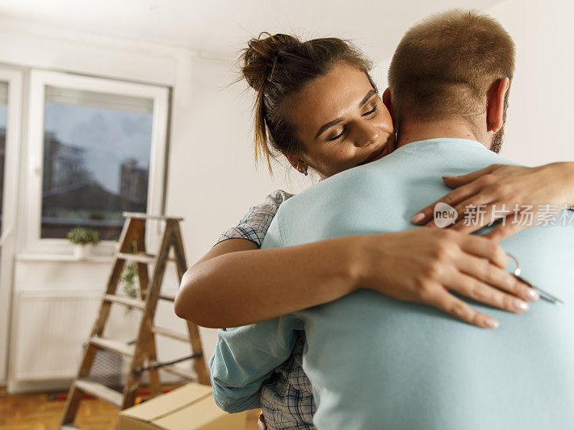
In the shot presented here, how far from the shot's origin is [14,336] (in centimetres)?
380

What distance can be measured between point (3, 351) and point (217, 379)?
3705 mm

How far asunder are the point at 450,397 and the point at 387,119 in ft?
2.32

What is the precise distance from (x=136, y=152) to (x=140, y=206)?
19.3 inches

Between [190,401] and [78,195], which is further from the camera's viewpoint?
[78,195]

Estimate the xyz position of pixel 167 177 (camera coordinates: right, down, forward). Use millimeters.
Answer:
(-1063, -330, 4198)

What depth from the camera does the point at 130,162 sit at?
4192mm

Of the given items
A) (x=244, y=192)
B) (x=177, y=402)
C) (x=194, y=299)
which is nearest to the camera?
(x=194, y=299)

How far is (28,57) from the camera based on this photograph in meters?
3.75

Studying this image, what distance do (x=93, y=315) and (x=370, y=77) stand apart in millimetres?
3443

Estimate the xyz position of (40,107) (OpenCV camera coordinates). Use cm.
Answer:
(-199, -87, 383)

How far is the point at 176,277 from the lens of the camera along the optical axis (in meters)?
4.14

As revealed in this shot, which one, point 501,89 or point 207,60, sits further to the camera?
point 207,60

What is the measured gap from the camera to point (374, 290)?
2.03ft

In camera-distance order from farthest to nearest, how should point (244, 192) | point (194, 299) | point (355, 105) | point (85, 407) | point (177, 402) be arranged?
point (244, 192) → point (85, 407) → point (177, 402) → point (355, 105) → point (194, 299)

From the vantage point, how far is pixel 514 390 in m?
0.55

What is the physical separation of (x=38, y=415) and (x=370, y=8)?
3.72m

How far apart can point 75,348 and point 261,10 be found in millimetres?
3003

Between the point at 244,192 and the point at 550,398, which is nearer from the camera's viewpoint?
the point at 550,398

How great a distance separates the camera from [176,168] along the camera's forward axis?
416 centimetres

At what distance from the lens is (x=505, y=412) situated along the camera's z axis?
541 mm

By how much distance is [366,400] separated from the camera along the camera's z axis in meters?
0.57

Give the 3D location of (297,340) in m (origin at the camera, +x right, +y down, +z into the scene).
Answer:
(0.02, 0.22, 0.83)
